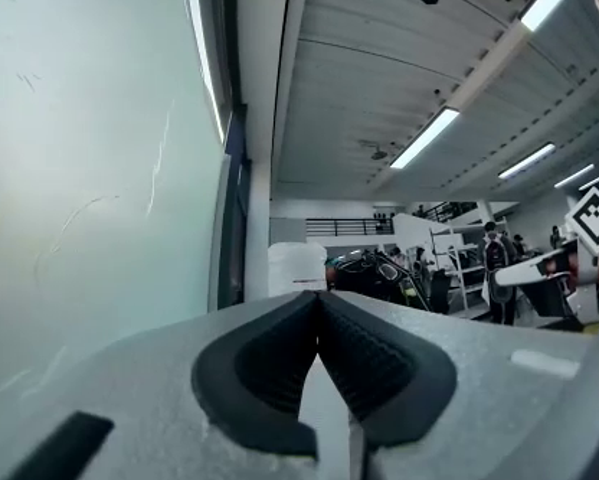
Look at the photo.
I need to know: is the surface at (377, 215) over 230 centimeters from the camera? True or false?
true

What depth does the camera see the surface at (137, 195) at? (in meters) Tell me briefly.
Along the camera's viewing axis, the surface at (137, 195) is 0.499 meters out.

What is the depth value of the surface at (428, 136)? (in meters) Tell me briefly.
In camera coordinates, the surface at (428, 136) has a depth of 1.960 meters.

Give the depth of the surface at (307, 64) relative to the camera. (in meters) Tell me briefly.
Measured from the camera, the surface at (307, 64) is 1.477 meters away.

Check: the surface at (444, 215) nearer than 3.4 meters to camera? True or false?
false

